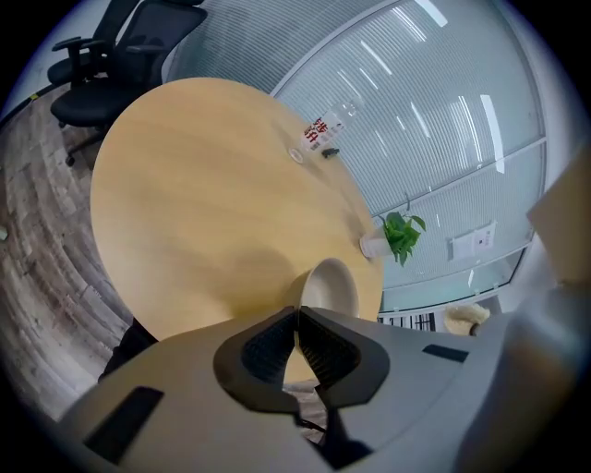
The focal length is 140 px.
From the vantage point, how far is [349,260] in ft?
1.266

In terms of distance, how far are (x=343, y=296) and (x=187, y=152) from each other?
0.300 metres

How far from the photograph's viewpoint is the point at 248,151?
0.837 feet

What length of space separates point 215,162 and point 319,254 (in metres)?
0.263

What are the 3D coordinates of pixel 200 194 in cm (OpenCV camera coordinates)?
(-12.8, -5.9, 16.4)

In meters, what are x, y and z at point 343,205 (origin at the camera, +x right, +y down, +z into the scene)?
(0.175, -0.118, 0.490)

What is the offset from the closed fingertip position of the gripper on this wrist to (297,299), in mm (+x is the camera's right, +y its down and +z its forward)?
(-6, -1, 2)

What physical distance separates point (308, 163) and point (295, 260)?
343mm

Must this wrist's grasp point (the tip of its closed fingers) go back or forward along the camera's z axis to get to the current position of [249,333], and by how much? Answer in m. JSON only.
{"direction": "back", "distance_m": 0.042}

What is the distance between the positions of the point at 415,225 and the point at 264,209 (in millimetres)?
1149

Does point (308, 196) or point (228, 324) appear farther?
point (308, 196)

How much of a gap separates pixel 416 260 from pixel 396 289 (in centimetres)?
47.6

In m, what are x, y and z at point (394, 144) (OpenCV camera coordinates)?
(0.592, -0.555, 0.635)

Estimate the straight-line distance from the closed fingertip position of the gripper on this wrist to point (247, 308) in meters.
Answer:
0.093

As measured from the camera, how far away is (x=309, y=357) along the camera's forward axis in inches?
3.51

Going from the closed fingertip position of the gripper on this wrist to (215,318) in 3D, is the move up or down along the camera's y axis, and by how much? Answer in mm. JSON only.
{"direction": "down", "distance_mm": 37}

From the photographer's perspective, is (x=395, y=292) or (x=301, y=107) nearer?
(x=301, y=107)

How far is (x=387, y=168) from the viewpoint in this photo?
74.2 centimetres

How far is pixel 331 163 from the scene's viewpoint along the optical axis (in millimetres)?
602

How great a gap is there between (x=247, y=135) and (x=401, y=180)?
94.9 centimetres

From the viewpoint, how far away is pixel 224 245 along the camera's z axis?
168 mm

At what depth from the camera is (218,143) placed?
207mm

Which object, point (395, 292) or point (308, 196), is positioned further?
point (395, 292)

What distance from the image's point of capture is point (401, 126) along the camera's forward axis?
0.553 metres

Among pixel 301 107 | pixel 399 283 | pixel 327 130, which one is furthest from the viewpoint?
pixel 399 283

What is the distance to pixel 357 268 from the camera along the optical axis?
405 mm

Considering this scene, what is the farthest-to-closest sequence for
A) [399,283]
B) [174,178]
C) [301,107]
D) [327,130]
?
[399,283] → [301,107] → [327,130] → [174,178]
